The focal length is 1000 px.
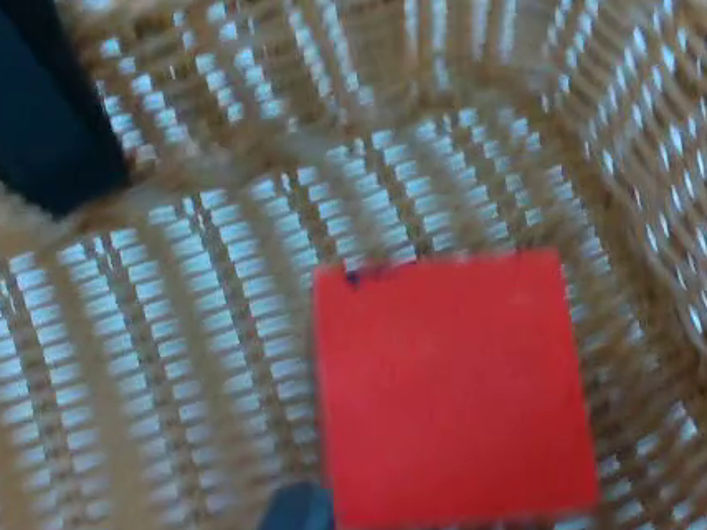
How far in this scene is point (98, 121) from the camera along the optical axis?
0.22m

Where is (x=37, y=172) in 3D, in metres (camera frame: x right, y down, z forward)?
(-0.068, -0.020, 0.216)

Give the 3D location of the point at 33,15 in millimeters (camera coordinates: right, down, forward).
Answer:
(-60, -47, 191)

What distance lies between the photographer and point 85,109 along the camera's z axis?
0.21m

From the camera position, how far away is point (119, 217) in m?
0.34

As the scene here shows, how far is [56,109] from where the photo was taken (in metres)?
0.21

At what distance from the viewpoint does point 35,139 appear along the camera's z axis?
0.684 ft

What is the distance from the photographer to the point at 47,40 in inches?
7.76

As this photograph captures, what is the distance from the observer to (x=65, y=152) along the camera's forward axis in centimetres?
21.7

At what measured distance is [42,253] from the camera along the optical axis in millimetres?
330

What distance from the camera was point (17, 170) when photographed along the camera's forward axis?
0.697 feet
